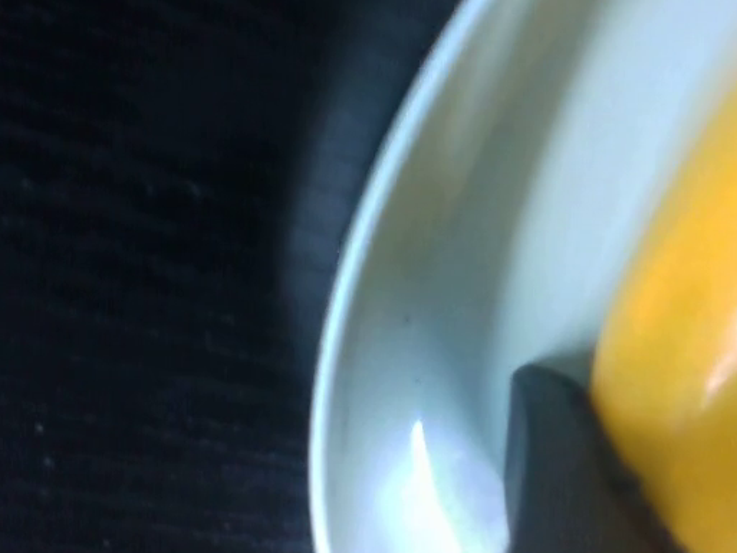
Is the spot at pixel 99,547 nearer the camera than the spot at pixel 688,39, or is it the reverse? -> The spot at pixel 688,39.
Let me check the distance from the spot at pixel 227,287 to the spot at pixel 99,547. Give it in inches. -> 1.8 in.
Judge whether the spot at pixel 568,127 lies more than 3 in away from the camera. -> Yes.
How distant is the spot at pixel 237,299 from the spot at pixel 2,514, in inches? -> 1.8 in.
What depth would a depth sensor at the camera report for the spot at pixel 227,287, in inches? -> 4.4 in.
